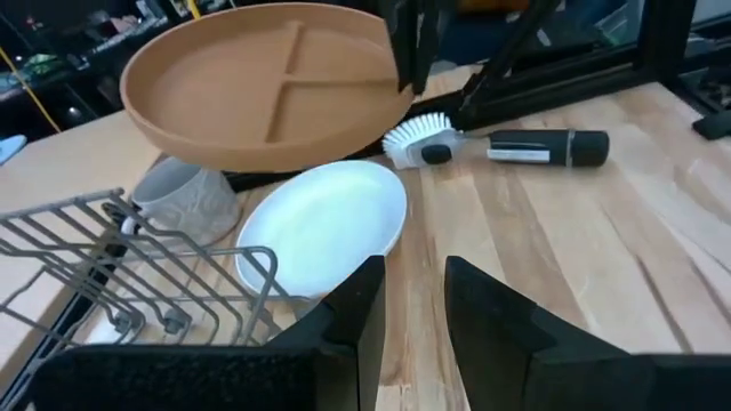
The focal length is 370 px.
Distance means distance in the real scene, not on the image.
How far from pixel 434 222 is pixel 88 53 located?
2150 mm

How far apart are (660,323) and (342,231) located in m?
0.283

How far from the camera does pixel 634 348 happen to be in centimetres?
24.3

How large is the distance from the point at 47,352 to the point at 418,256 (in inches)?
17.53

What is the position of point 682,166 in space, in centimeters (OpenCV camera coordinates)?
(28.4, -3.8, 33.0)

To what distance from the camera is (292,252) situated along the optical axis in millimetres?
410

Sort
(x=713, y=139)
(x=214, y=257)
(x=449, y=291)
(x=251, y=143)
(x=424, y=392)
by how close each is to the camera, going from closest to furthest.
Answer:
(x=449, y=291) < (x=251, y=143) < (x=424, y=392) < (x=713, y=139) < (x=214, y=257)

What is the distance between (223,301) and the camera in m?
0.362

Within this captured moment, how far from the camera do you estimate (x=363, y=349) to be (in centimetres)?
6.7

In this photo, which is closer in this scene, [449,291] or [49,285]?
[449,291]

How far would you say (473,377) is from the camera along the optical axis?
7.8cm

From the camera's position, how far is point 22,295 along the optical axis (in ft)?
1.785

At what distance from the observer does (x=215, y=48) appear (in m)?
0.273

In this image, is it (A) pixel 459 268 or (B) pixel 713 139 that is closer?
(A) pixel 459 268

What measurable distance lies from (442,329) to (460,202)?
14.1cm

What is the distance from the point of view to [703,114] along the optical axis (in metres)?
0.361

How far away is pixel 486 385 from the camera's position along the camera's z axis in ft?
0.231

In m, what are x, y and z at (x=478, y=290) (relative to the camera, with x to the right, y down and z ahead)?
(0.023, 0.017, 0.078)

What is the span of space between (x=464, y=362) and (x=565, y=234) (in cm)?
28.0

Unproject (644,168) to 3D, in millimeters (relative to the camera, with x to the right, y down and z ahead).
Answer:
(257, -37, 340)

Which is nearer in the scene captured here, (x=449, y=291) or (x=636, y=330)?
(x=449, y=291)

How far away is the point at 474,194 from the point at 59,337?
0.501m

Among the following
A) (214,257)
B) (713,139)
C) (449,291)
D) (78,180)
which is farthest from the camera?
(78,180)
